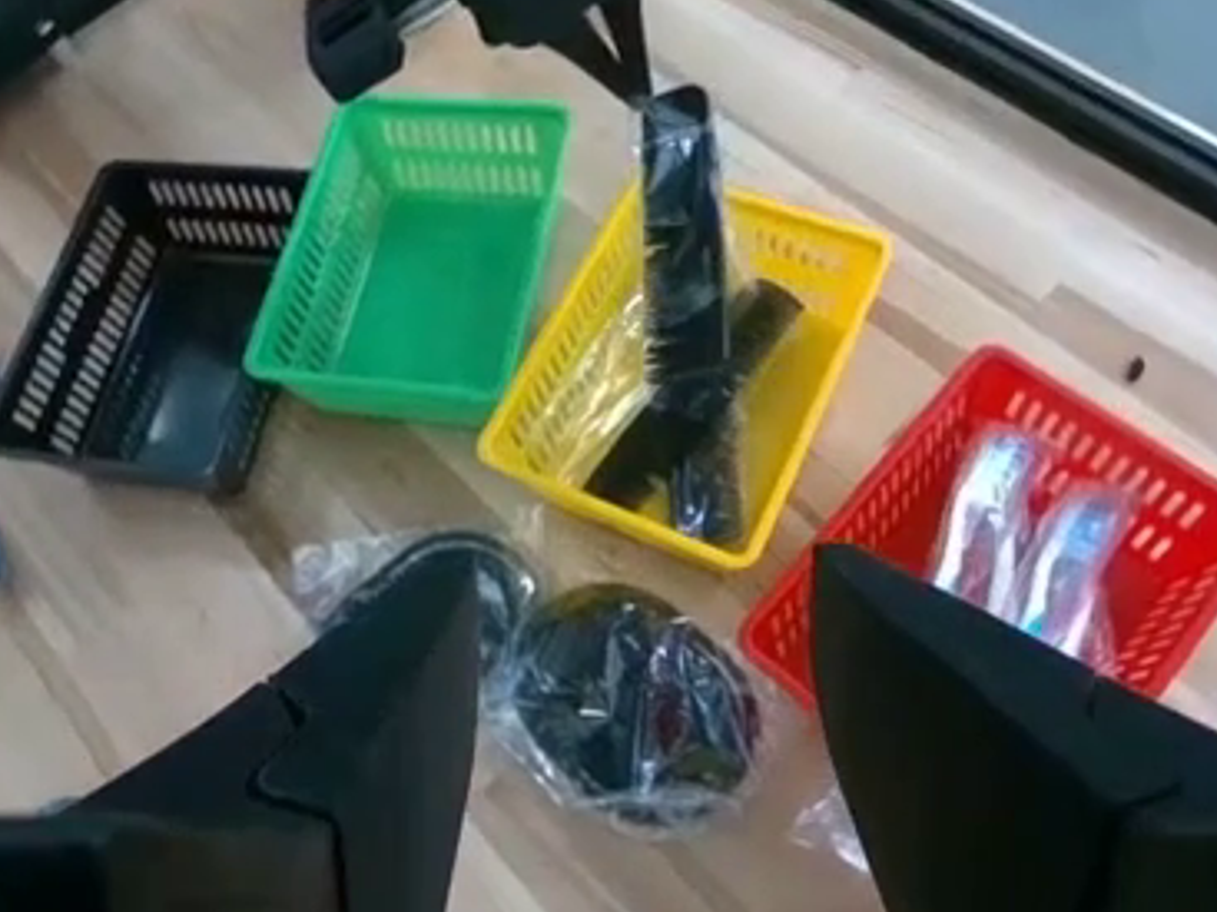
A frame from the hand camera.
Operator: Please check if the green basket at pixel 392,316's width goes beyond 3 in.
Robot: yes
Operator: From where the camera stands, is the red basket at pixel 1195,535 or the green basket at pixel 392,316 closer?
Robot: That's the red basket.
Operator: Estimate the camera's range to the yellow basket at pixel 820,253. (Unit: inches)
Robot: It's about 17.6 in away.
